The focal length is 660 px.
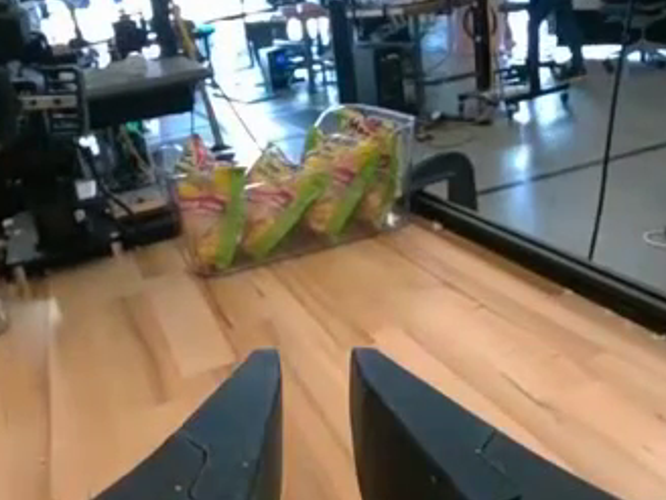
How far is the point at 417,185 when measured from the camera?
0.737 meters

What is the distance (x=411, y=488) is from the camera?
77 mm

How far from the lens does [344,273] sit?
1.981ft

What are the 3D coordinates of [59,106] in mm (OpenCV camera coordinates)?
(-233, -122, 538)

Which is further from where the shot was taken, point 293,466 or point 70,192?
point 70,192

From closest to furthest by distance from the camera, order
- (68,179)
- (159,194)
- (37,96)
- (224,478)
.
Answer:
1. (224,478)
2. (37,96)
3. (68,179)
4. (159,194)

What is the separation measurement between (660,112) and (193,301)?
4.724 m

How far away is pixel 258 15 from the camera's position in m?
4.760

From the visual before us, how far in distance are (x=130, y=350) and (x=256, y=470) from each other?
47.4 cm

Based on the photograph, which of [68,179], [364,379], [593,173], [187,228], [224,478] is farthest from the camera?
[593,173]

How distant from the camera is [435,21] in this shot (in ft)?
15.866

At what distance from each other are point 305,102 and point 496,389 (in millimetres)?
4543

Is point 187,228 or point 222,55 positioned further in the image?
point 222,55

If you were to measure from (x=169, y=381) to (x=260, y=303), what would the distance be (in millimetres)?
125

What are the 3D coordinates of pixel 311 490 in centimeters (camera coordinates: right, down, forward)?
(-1.2, 12.7, 34.5)

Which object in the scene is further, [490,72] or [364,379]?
[490,72]

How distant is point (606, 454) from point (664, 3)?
5.404 meters

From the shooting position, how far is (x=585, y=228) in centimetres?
294.9

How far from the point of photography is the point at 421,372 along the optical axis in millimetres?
441

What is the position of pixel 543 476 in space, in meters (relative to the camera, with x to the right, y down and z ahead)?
(0.020, 0.022, 0.067)

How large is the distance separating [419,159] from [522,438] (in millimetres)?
425

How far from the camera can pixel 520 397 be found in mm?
406

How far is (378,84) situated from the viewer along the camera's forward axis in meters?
4.882
